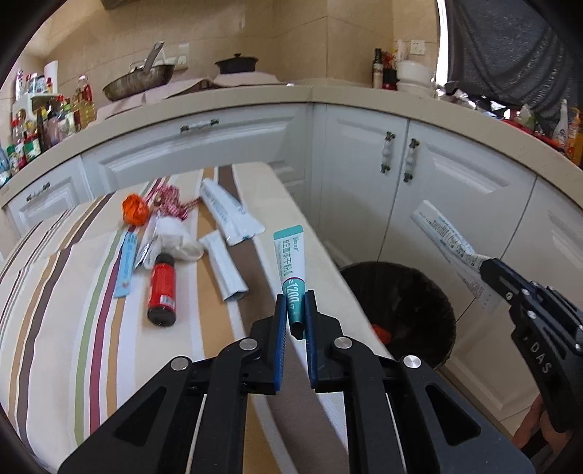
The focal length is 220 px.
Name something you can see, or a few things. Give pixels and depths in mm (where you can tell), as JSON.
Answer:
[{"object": "striped tablecloth", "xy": [73, 346]}, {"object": "red bottle", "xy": [162, 290], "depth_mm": 147}, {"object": "orange wrapper", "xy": [134, 213], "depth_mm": 240}, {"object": "white tube", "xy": [222, 268], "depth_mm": 181}, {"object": "teal toothpaste tube", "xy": [290, 261], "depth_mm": 123}]

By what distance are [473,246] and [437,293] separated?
0.531ft

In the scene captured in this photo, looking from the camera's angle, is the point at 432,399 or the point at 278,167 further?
the point at 278,167

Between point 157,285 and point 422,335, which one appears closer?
point 157,285

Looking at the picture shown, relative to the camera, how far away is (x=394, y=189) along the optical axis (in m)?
0.571

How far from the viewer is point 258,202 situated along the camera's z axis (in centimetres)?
29.8

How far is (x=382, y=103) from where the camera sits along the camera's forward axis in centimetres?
46.0

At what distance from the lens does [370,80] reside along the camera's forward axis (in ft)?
2.666

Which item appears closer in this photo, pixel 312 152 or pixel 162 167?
pixel 162 167

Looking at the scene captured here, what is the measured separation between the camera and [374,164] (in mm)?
597

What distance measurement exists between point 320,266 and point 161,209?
0.205 m

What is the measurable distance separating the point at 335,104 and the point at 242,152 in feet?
1.150

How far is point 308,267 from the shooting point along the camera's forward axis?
0.200m

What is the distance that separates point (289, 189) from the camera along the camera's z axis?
0.878m

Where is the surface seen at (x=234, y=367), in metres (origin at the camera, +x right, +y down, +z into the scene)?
(-0.020, 0.040, 0.064)

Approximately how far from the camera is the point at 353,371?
0.200 ft

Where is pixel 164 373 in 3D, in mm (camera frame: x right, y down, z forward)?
(-44, 43, 57)

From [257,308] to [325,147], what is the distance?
729 mm
